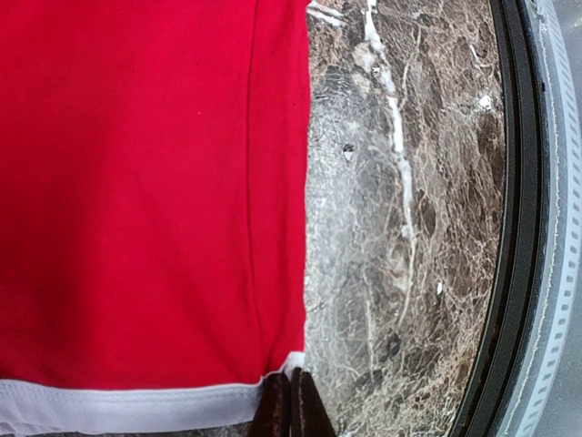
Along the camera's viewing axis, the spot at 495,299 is one hundred thirty-six millimetres out.
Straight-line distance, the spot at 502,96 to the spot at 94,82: two hundred one millimetres.
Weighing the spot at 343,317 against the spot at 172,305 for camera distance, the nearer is the spot at 172,305.
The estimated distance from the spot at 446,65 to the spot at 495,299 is one hundred twenty-four millimetres.
